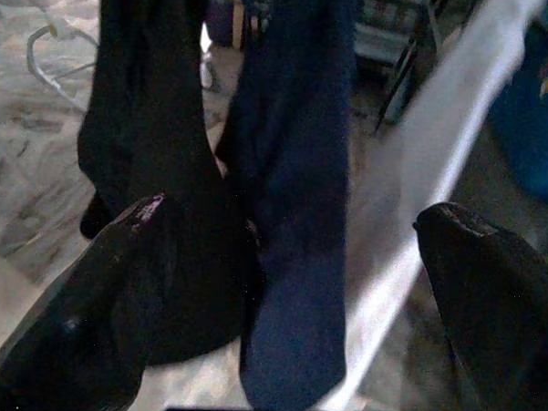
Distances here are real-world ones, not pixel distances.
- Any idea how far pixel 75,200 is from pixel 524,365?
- 1080 mm
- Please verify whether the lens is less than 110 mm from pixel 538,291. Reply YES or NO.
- YES
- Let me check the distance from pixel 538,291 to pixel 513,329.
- 9 mm
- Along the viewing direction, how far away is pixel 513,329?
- 66 mm
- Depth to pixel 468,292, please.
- 78 mm
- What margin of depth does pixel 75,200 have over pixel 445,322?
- 889 mm
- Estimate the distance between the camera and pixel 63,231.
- 912 mm
